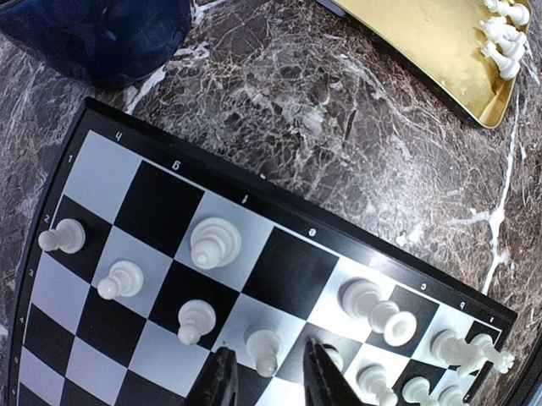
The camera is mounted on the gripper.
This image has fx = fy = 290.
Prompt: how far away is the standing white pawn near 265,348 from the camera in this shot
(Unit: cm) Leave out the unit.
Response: 11.4

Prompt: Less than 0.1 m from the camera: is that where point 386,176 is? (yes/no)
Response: no

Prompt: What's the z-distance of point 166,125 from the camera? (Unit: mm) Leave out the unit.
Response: 134

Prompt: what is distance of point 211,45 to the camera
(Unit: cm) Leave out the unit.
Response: 13.6

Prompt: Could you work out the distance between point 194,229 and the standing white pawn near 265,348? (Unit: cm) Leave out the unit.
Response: 5.9

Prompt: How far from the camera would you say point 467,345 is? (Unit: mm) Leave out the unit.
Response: 104

